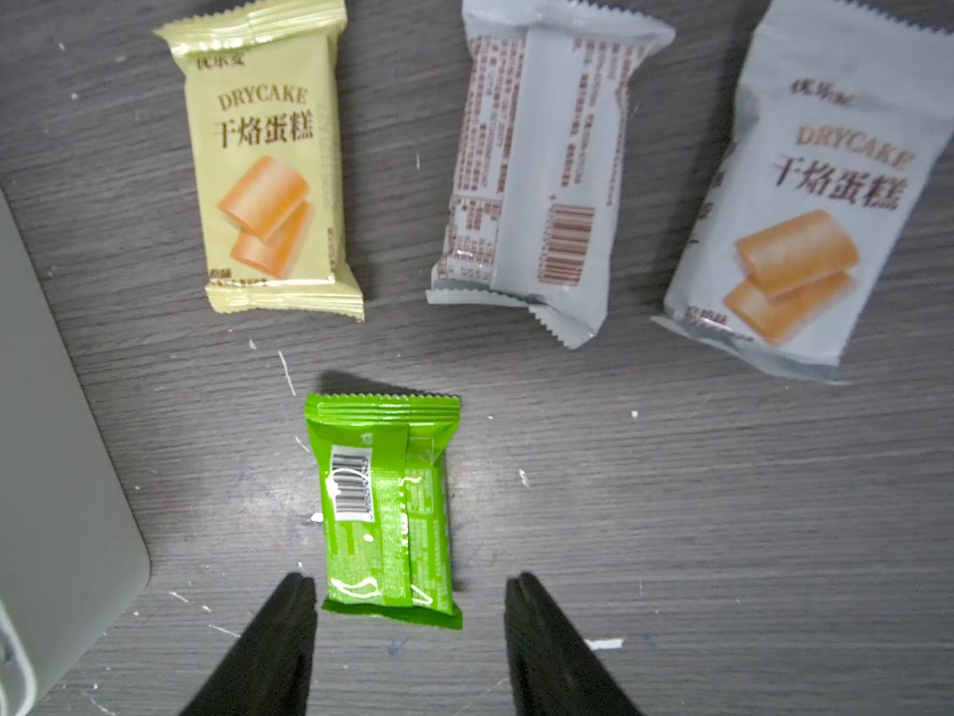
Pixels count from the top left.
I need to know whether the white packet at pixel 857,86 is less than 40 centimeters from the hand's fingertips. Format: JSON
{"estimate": true}
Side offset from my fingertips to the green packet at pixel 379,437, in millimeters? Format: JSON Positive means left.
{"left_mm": 17}
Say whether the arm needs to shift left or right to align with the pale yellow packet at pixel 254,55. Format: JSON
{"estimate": "left"}
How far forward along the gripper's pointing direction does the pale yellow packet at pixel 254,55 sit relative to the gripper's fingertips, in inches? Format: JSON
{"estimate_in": 3.2}
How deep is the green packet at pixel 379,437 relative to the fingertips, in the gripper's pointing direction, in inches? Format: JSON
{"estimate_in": 2.2}
